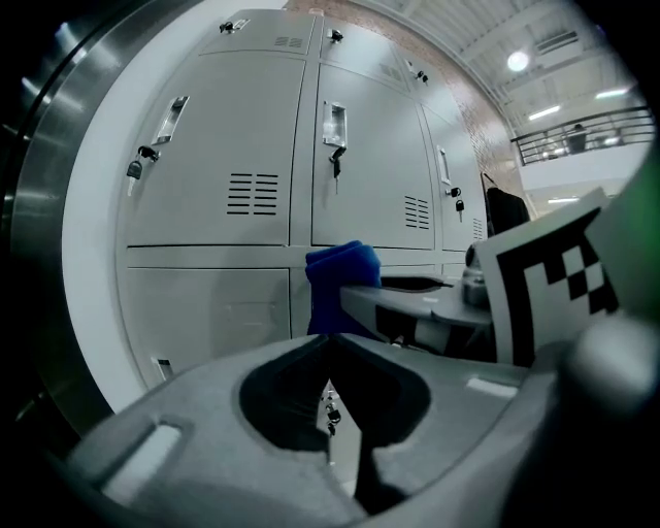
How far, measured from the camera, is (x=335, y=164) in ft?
0.645

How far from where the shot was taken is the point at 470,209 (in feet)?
1.139

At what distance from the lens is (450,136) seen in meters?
0.322

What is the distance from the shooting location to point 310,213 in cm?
21.6

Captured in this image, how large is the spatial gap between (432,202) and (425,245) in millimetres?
101

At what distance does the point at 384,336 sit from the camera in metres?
0.103

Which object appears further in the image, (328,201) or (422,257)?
(422,257)

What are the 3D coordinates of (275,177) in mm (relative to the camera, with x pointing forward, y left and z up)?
(198, 77, 119)

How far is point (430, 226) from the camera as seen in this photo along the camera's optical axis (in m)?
0.290

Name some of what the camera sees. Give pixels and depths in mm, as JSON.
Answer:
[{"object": "cloth", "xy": [339, 285], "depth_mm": 152}]

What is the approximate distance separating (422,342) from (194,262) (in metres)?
0.261

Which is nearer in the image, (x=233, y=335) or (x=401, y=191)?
(x=233, y=335)

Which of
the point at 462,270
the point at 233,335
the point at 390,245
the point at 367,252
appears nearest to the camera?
the point at 367,252

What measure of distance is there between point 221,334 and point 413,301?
24.2 cm

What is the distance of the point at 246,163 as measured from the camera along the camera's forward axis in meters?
0.184

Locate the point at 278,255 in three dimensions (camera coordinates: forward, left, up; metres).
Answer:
(0.206, 0.070, 0.009)

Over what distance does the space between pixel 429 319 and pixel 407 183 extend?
0.284m

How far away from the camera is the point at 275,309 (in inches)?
8.15
